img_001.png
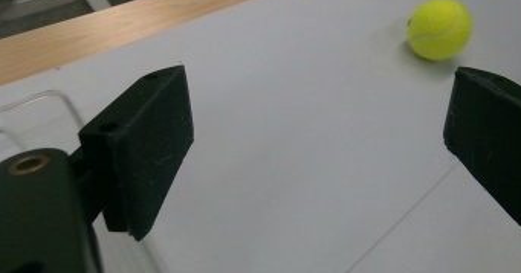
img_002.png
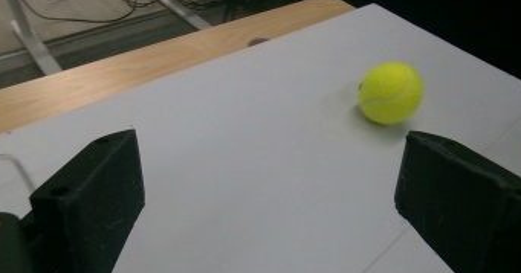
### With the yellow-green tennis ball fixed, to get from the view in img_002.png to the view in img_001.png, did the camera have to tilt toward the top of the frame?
no

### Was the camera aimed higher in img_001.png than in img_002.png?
no

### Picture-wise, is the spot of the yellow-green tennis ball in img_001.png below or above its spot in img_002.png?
above

